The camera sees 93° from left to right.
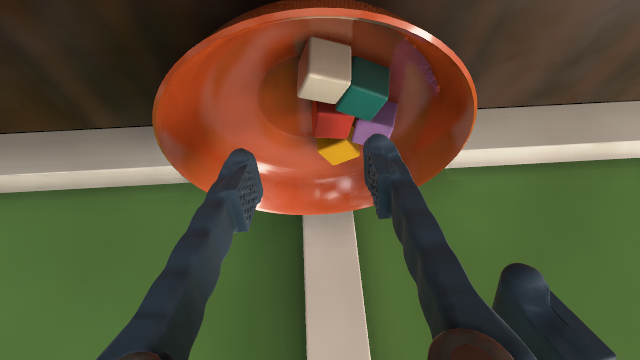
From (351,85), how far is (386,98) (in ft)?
0.069

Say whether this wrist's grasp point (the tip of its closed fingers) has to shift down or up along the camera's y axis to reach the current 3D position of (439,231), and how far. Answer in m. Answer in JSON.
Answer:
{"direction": "down", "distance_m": 0.024}

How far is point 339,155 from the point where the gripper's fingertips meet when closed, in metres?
0.051

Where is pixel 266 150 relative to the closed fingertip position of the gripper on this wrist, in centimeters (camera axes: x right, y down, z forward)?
(-3.7, -1.7, 6.4)

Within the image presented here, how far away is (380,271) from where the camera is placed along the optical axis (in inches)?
12.07

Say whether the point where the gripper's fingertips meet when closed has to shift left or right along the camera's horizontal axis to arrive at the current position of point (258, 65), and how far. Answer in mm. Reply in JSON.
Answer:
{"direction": "left", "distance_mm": 30}

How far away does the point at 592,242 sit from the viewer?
31.9 centimetres

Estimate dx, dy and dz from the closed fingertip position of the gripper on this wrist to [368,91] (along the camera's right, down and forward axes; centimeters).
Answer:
(3.1, -4.1, -1.1)

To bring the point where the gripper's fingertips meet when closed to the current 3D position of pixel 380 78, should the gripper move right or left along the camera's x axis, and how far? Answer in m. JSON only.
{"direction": "right", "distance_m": 0.039}

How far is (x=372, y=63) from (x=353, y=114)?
1.19 inches

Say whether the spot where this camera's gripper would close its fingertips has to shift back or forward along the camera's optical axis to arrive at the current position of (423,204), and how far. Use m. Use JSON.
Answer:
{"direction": "back", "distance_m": 0.059}

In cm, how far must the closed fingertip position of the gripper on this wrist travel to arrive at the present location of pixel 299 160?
7.9

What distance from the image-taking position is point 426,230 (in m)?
0.104

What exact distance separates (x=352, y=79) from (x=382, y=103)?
22 millimetres

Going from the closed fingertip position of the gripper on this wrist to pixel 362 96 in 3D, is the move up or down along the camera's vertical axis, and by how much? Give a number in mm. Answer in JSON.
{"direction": "up", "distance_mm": 39}

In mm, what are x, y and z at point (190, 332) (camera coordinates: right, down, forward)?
(-41, 49, 98)

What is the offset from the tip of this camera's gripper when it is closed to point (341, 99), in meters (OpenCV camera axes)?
(0.017, -0.039, -0.003)

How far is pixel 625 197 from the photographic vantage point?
1.129 feet

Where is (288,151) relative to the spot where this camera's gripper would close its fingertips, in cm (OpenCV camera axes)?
(-2.0, -1.6, 7.0)

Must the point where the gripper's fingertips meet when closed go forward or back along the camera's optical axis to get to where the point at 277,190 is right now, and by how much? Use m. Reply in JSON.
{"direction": "forward", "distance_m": 0.079}
